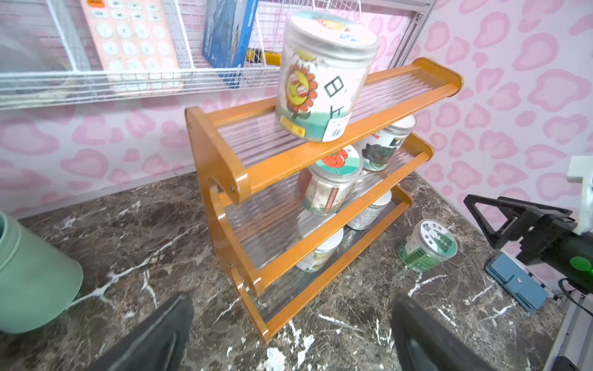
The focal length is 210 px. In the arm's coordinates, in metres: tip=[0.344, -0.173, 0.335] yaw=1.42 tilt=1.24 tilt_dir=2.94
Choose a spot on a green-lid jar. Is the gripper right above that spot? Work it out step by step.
Green-lid jar: pixel (428, 246)
Going straight down, the gripper lands at: (258, 369)
Gap right in the image: about 0.323 m
Gap up in the image: about 0.177 m
Image right, in the arm's axes = (cos(yaw), sin(yaw)) = (cos(1.42), sin(1.42)) = (0.150, 0.989)
Image up, in the arm's axes = (-sin(yaw), cos(yaw)) = (-0.989, 0.150)
Move = gap right * image right + gap up * image up = 0.323 * (0.150, 0.989) + 0.177 * (-0.989, 0.150) = (-0.127, 0.346) m
New position = tip + move = (0.344, -0.173) + (-0.127, 0.346) = (0.217, 0.173) m
Distance to move = sqrt((-0.127)^2 + 0.346^2) = 0.369 m
Lined up (within 0.02 m)? 0.369 >= 0.02, so no
